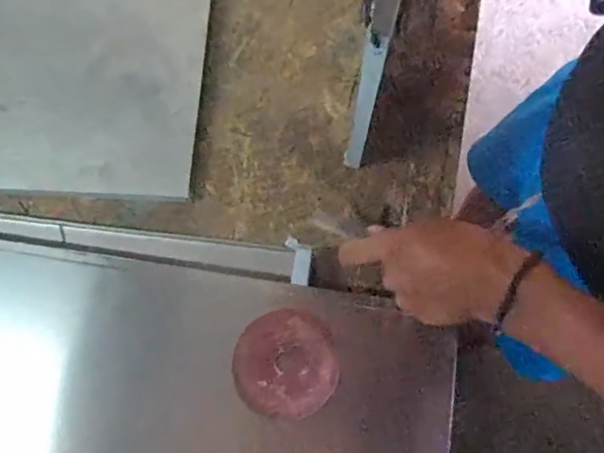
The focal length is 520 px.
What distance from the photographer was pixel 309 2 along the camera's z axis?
59.0cm

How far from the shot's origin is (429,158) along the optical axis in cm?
53.5

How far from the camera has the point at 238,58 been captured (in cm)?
58.1

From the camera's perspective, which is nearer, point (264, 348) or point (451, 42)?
point (264, 348)

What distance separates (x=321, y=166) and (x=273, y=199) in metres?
0.061

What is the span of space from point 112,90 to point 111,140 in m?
0.061

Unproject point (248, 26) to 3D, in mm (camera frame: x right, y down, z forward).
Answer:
(-59, -225, 589)

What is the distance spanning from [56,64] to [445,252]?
1.572 ft

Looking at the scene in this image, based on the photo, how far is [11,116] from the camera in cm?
57.6

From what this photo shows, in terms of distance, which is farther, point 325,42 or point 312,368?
point 325,42

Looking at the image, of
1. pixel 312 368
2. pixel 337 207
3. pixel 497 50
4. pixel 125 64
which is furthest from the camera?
pixel 497 50

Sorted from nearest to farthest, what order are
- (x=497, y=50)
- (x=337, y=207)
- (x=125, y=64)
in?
(x=337, y=207), (x=125, y=64), (x=497, y=50)

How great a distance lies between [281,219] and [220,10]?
0.257 metres

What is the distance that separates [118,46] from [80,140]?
11.9 centimetres

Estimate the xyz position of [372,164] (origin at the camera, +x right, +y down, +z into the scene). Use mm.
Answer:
(74, -65, 537)

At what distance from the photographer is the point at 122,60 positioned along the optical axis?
593 millimetres

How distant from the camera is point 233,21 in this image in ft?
1.940

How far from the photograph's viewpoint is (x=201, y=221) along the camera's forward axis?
21.07 inches

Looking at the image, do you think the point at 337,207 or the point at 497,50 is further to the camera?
the point at 497,50

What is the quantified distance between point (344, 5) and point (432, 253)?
13.18 inches

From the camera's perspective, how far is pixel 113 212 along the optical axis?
0.547 meters

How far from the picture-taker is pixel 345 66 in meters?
0.565

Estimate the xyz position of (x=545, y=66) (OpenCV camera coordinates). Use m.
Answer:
(0.676, -0.445, 1.409)
